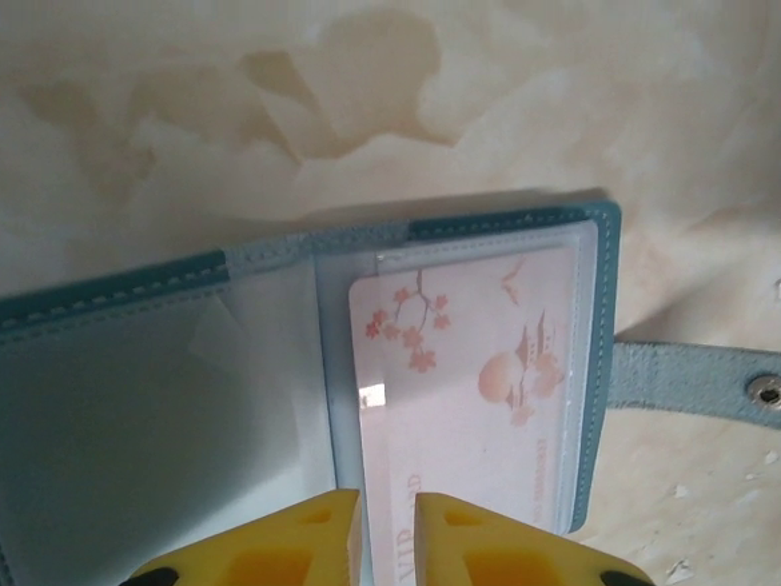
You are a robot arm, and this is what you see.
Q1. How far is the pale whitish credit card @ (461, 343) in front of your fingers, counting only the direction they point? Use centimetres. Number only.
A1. 3.5

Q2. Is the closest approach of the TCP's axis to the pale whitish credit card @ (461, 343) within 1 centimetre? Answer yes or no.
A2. No

